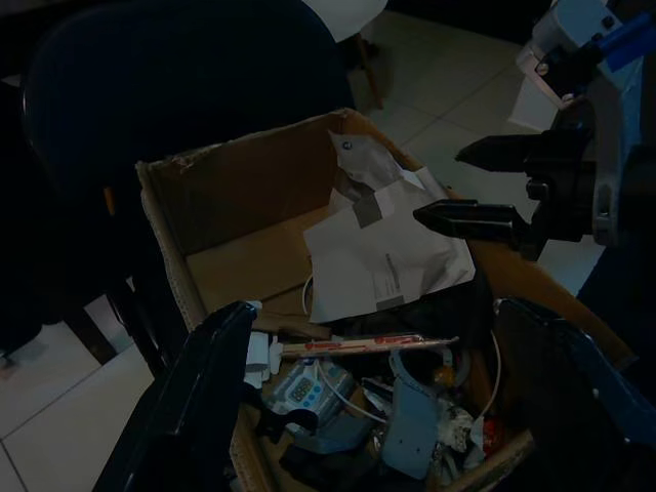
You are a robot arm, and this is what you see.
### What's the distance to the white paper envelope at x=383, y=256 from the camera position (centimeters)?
51.0 centimeters.

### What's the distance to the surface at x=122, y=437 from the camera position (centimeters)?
6.4 centimeters.

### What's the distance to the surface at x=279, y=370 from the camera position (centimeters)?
51.6 centimeters.

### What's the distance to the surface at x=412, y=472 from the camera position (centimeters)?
38.8 centimeters.

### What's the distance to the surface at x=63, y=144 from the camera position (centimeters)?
46.4 centimeters.

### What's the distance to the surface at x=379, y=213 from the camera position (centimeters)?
51.6 centimeters.

